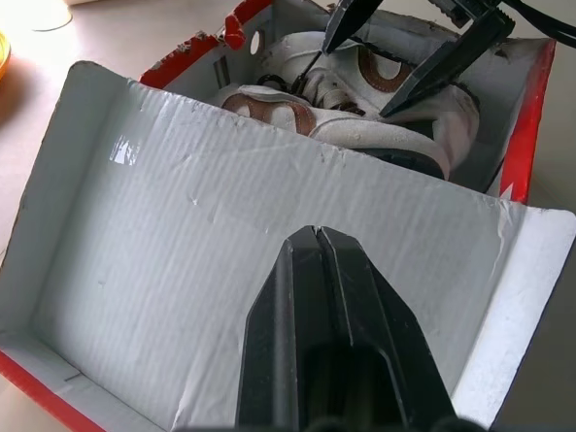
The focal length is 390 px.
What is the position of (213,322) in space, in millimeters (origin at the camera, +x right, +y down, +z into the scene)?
(-29, 41, 146)

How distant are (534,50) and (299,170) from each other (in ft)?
0.540

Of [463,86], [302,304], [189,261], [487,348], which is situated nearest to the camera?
[302,304]

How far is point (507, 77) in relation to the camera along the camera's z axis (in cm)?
22.2

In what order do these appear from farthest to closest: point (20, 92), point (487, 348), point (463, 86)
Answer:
point (20, 92) → point (463, 86) → point (487, 348)

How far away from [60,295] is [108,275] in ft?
0.091

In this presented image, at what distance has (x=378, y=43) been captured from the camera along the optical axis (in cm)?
24.7

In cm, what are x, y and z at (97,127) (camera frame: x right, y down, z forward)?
(-8.5, -4.0, 17.0)

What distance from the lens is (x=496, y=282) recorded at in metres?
0.125

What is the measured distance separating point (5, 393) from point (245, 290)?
4.73 inches

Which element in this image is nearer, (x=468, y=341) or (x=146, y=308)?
(x=468, y=341)

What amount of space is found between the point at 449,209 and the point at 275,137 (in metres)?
0.070

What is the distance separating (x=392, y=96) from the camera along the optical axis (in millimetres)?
212

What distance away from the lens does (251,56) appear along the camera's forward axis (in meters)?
0.259

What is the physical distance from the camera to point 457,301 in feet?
0.418

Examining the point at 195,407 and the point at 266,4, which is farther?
the point at 266,4

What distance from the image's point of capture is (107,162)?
17.0 centimetres

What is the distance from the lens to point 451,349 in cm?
12.5

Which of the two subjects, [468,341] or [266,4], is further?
[266,4]

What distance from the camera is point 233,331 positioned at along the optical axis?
143 millimetres

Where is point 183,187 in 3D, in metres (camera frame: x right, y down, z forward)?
(-0.043, -0.012, 0.158)

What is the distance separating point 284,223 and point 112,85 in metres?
0.104
